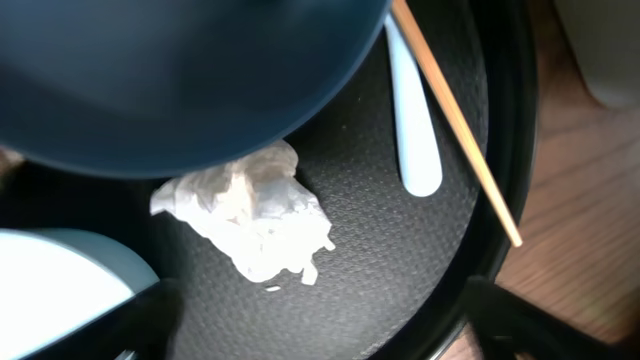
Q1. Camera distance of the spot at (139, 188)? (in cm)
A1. Roughly 17 cm.

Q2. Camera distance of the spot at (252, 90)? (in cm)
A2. Roughly 16 cm.

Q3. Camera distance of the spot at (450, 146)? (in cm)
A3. Roughly 18 cm.

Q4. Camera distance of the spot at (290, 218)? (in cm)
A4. Roughly 14 cm.

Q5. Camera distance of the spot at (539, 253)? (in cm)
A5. Roughly 20 cm.

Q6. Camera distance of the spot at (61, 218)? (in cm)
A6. Roughly 16 cm.

